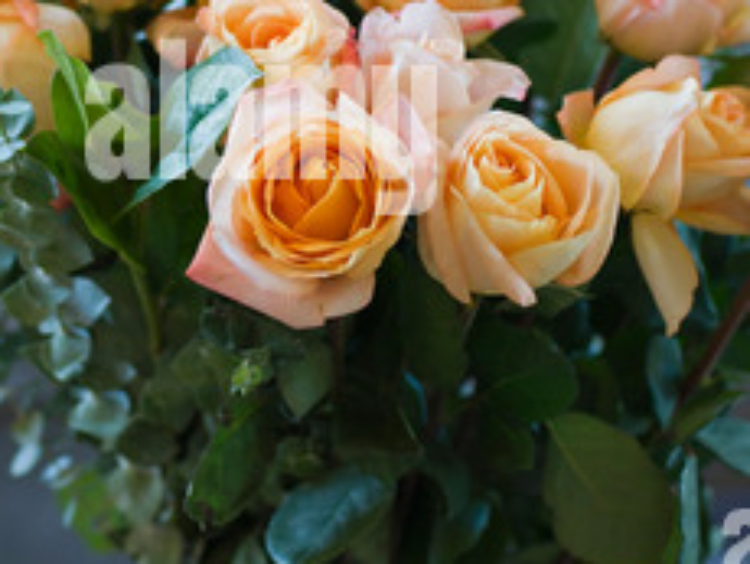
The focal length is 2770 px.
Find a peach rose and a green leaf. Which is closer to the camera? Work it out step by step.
Peach rose: pixel (301, 207), depth ≈ 84.9 cm
Green leaf: pixel (689, 539), depth ≈ 96.6 cm
Depths: 84.9 < 96.6
Closer: peach rose
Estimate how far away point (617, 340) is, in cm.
99.2
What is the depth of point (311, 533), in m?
0.914
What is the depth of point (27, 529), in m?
1.861
